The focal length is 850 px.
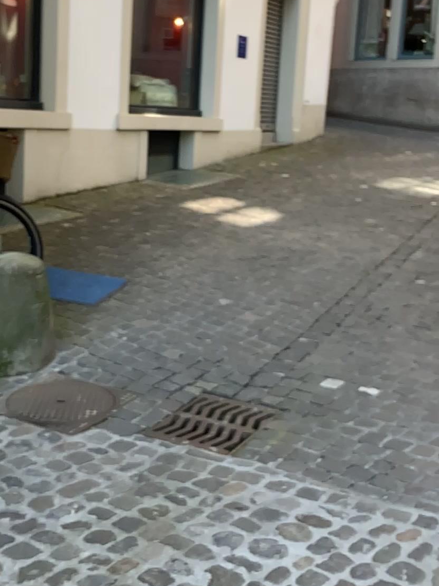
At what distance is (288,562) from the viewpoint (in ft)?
8.32

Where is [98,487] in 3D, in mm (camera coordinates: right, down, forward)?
(-418, 665, 2968)

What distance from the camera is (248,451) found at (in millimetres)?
3332

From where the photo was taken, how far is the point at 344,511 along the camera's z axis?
2.85 metres

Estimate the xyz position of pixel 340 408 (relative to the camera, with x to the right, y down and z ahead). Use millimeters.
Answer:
(509, 484, 3692)

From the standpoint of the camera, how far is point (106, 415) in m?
3.63

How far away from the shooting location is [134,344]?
438cm

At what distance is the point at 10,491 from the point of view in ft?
9.56

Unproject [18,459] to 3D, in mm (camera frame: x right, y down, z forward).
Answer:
(-740, 612, 3165)

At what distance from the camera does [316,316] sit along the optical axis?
4865 mm

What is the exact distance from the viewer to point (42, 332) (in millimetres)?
4319

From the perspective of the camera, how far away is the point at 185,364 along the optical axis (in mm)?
4165
